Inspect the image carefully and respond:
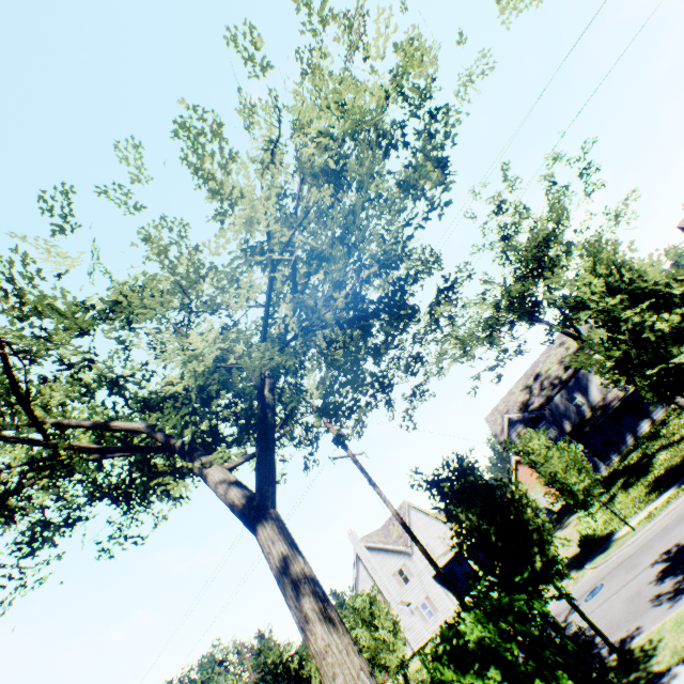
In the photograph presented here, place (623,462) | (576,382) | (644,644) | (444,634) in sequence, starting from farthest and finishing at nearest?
(576,382) > (623,462) > (644,644) > (444,634)

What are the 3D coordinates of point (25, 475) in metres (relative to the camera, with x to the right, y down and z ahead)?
(-5.42, 2.28, 5.85)

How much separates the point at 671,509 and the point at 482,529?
11890 millimetres

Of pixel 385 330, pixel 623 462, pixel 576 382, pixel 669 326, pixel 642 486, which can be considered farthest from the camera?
pixel 576 382

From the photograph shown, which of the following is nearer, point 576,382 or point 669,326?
point 669,326

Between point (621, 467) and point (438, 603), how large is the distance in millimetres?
21733

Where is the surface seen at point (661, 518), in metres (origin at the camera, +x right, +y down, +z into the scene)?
(14.10, 7.82, 15.12)

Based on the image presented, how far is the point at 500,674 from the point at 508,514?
221 inches

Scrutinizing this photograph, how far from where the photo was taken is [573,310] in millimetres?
9758

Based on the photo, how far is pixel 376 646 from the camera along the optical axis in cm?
2170

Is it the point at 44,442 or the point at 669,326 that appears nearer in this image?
the point at 44,442

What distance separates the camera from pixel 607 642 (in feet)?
27.6

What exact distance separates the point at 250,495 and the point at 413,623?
4063 centimetres

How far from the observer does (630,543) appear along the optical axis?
15.6m

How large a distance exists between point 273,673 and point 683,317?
64.0ft

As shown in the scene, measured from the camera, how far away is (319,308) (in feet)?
14.0

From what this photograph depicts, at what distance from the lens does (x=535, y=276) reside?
2314 cm

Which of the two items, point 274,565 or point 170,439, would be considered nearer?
point 274,565

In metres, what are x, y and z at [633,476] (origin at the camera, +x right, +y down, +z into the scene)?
(19.21, 8.85, 22.56)

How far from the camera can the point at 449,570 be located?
37625 mm

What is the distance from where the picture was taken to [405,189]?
4.70 m

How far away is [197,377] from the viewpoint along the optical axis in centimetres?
386

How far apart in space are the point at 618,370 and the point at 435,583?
117 feet
